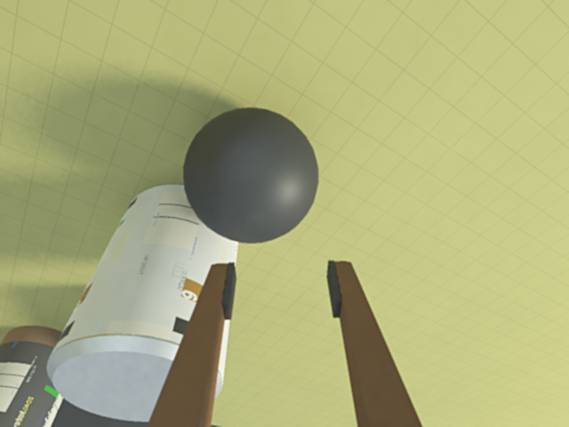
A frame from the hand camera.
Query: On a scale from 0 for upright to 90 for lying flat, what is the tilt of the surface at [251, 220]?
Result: 86 deg
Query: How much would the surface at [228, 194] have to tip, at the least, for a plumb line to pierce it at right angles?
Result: 23 deg
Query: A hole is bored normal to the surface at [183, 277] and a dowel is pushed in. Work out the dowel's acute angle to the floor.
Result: 0 deg
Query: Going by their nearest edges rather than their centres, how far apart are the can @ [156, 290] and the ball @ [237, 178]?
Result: 0.8 cm
